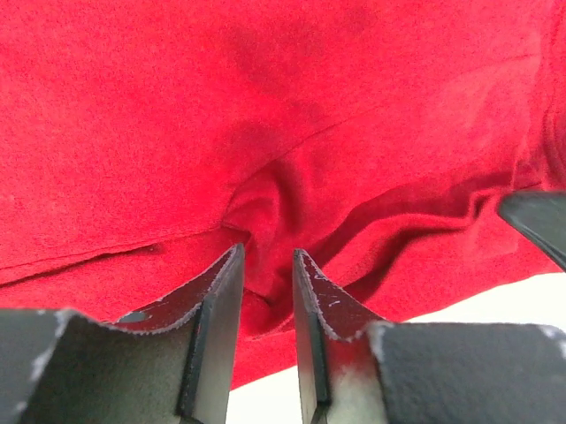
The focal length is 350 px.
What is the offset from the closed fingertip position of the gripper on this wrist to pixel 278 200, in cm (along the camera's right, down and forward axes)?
(0.4, -2.5, 2.5)

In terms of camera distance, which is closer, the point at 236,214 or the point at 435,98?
the point at 236,214

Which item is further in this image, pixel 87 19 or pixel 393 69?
pixel 393 69

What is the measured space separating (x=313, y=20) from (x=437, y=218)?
0.133 meters

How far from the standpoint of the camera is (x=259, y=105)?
16.9 centimetres

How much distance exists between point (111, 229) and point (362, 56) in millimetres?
148

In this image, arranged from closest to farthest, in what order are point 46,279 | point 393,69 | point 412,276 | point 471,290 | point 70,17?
point 70,17 → point 46,279 → point 393,69 → point 412,276 → point 471,290

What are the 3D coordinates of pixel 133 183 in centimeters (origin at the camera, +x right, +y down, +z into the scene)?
(-6.8, -1.4, 15.8)

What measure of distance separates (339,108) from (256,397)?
7.58 inches

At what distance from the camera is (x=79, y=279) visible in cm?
16.0

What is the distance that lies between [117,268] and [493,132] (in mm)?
232

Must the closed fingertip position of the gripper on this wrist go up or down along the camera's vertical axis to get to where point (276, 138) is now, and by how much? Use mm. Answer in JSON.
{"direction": "up", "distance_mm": 55}

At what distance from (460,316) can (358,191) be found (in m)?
0.160

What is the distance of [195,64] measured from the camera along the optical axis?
0.153 m

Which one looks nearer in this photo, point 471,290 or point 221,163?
point 221,163

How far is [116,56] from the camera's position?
0.474 ft

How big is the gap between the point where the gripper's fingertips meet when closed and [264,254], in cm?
3.2

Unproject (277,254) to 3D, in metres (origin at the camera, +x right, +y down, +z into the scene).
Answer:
(-0.002, 0.022, 0.185)

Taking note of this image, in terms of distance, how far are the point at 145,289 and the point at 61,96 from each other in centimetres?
9.3

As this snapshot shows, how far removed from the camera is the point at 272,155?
0.561 feet

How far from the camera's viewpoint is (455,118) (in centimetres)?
20.5

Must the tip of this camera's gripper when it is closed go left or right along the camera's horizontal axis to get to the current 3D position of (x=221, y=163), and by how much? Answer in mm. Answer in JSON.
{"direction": "left", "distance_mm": 23}

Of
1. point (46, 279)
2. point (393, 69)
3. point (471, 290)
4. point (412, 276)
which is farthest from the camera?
point (471, 290)

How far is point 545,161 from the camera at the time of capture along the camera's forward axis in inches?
9.72

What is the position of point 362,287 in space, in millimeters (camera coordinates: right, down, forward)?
(50, 46, 216)

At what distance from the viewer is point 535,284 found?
29.6 centimetres

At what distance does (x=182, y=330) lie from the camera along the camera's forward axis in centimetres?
6.3
